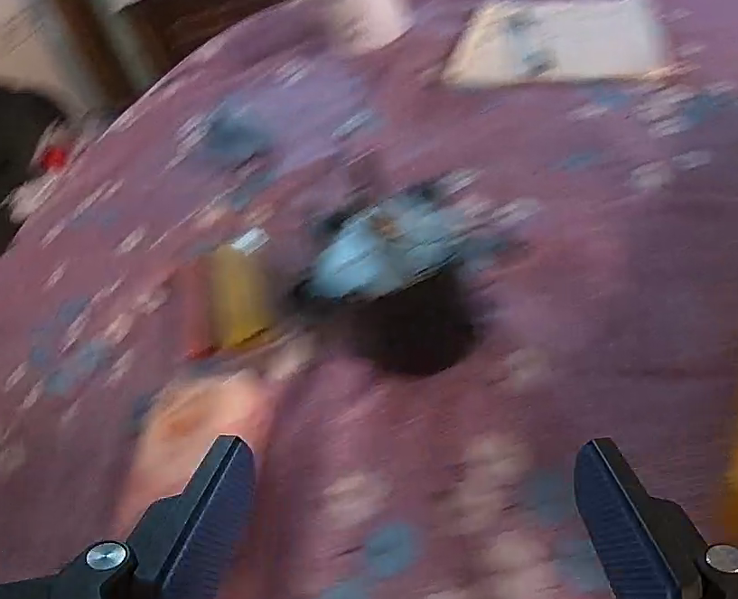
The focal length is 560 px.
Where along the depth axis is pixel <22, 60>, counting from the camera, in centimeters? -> 142.9
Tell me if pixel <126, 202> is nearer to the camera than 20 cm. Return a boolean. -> False
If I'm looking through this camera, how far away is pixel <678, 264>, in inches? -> 8.9
